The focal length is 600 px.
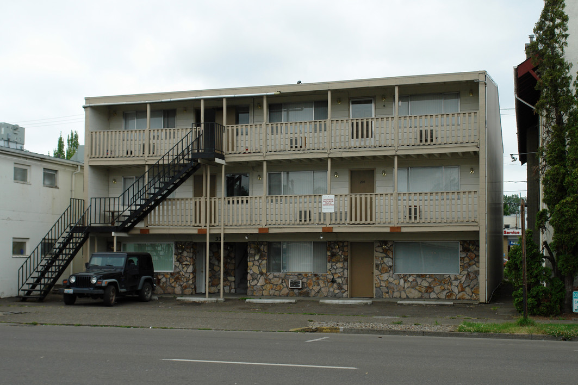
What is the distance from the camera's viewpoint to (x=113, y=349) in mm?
10999

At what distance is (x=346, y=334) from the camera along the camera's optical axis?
14.2m

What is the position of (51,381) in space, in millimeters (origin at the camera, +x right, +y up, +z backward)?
(-3214, -2562, -8093)

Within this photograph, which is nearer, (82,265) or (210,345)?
(210,345)

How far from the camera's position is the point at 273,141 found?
22.8 metres

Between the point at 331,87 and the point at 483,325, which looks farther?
the point at 331,87

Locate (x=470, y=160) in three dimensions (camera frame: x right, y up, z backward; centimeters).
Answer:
(661, 116, -2179)

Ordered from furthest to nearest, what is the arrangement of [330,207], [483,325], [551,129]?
[330,207] → [551,129] → [483,325]

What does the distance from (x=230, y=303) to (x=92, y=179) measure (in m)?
8.58

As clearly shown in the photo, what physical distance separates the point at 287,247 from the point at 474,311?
7.92 metres

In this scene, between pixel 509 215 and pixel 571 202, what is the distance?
64073 millimetres

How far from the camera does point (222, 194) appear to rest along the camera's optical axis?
75.6 ft

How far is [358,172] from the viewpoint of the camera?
2327cm

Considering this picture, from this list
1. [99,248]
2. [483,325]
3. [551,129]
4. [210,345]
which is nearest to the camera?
[210,345]

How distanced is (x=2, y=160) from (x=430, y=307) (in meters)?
17.1

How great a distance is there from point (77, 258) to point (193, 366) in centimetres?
1928

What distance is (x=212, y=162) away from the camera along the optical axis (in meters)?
23.1

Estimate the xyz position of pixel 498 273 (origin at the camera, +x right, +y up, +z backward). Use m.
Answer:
(9.58, -3.68, -27.23)

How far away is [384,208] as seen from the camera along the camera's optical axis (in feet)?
70.0

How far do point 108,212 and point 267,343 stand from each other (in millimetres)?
15225

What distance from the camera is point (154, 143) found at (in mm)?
24082

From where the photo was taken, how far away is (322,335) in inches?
540

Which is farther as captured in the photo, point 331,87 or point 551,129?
point 331,87
